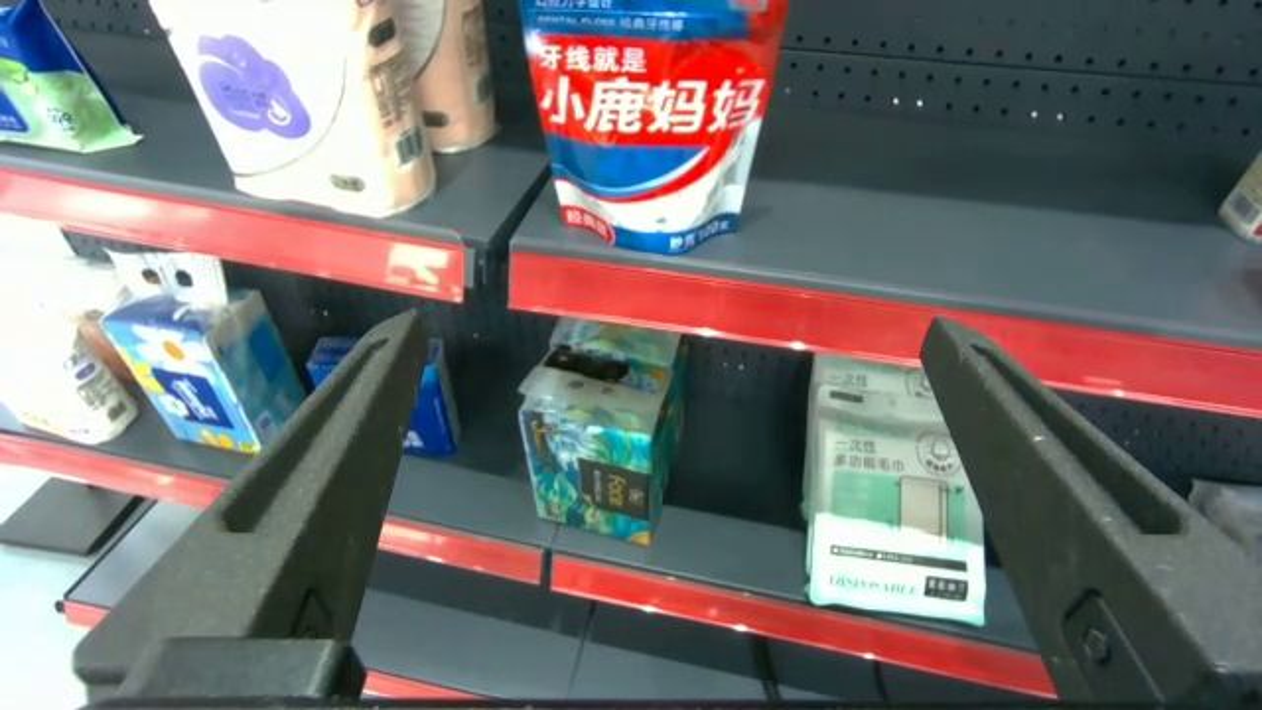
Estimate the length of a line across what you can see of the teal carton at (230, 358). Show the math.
Physical size ≈ 15.8 cm
Endpoints: (150, 398), (277, 335)
Size in pixels = √((277 − 150)² + (398 − 335)²) = 142 px
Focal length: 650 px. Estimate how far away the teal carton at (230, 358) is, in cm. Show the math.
Depth = focal length × physical size / size in pixels = 650 × 15.8 / 142 = 72.3 cm
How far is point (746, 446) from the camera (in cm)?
81.2
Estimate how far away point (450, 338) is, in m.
0.867
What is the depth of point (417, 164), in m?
0.452
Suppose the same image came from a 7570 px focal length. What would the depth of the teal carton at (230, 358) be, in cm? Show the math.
Depth = focal length × physical size / size in pixels = 7570 × 15.8 / 142 = 842.3 cm
